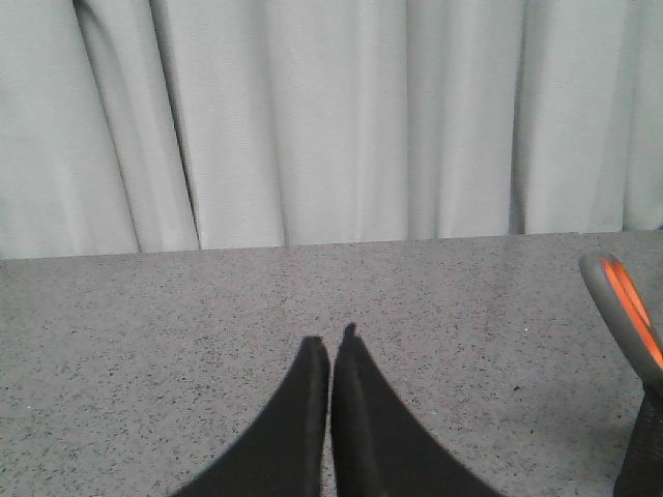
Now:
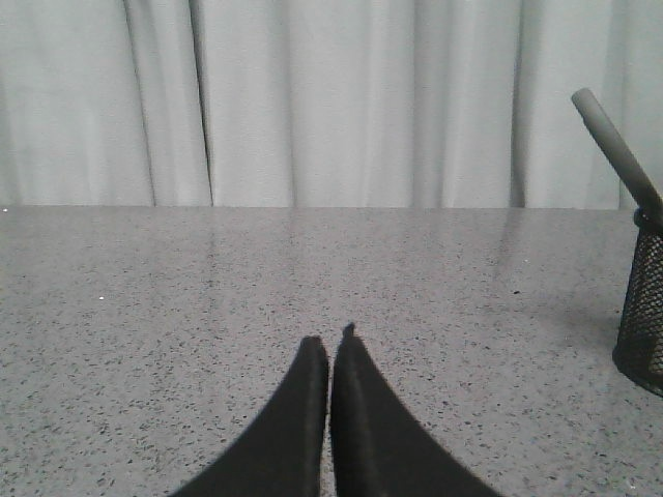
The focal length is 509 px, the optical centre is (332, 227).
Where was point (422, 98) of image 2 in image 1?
[416, 125]
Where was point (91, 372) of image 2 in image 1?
out of view
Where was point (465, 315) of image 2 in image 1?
[467, 428]
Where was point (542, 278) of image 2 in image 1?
[545, 356]
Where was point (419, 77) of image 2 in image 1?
[412, 103]
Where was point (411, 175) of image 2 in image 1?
[407, 206]
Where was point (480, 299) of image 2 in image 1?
[481, 400]
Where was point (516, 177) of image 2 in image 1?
[516, 198]
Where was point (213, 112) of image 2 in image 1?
[193, 156]
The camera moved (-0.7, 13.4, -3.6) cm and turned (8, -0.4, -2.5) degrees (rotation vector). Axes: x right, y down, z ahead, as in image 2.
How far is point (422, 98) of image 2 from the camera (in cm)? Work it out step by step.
In image 1: (416, 125)
Lens distortion: small
With the camera's turn undone = (416, 125) rotated by (-8, 0.4, 2.5) degrees = (421, 201)
Parallax in y = 201 - 98 = 103 px
Pixels from centre = 201 - 227 = -26 px
Depth = (focal length * move down - pixels from centre * move ahead) / parallax = (509 * 13.4 - (-26) * (-3.6)) / 103 = (6820.6 - 93.6) / 103 = 6727 / 103 = 65.3 cm
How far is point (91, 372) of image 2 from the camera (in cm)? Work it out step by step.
In image 1: out of view, so can't triangulate
Estimated depth ~ 30.3 cm
